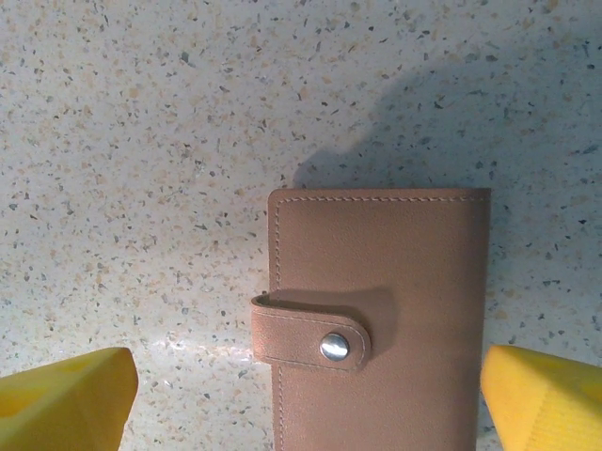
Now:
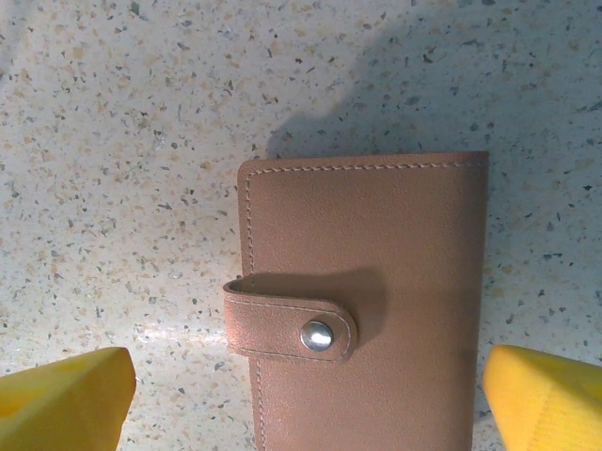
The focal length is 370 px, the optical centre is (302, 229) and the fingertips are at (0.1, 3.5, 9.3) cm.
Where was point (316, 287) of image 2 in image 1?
[335, 303]
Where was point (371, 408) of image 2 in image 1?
[381, 415]
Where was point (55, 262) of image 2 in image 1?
[101, 273]
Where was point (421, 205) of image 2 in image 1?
[430, 233]
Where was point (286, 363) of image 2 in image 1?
[306, 371]
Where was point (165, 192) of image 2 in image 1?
[201, 214]
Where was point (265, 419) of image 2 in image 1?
[284, 424]
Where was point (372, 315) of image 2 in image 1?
[384, 330]
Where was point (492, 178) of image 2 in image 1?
[495, 210]
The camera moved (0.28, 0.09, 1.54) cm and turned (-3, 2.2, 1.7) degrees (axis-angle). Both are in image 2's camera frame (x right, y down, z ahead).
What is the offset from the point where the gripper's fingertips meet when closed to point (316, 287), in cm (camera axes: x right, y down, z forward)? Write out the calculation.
Same point in image 1: (335, 303)
Lens distortion: small
Corrected for the turn = (335, 303) rotated by (3, -2.2, -1.7) degrees = (322, 282)
Disparity in x = 322 - 316 = 6 px, too small to triangulate
Depth ≈ 11.1 cm
Right of the camera = (x - centre x) × depth / focal length = (316 - 302) × 11.1 / 370 = 0.4 cm
Down from the camera = (y - centre y) × depth / focal length = (287 - 229) × 11.1 / 370 = 1.7 cm
Offset = (right, down, depth) - fingertips = (0.4, 1.7, 11.1) - (0.1, 3.5, 9.3) = (0.3, -1.8, 1.8) cm
Between the fingers? no
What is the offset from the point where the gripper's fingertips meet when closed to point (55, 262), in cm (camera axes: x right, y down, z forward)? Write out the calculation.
Same point in image 1: (101, 273)
Lens distortion: small
Corrected for the turn = (101, 273) rotated by (3, -2.2, -1.7) degrees = (84, 260)
Disparity in x = 84 - 55 = 29 px
Pixels from centre = 84 - 302 = -218 px
Depth = (focal length × move right - pixels from centre × move ahead) / disparity = (370 × 0.28 - (-218) × 1.54) / 29 = (103.6 - (-335.72)) / 29 = 439.32 / 29 = 15.1 cm
Right of the camera ≈ -10.2 cm
Down from the camera ≈ 1.4 cm
Offset = (right, down, depth) - fingertips = (-10.2, 1.4, 15.1) - (0.1, 3.5, 9.3) = (-10.3, -2.1, 5.8) cm
Between the fingers? no
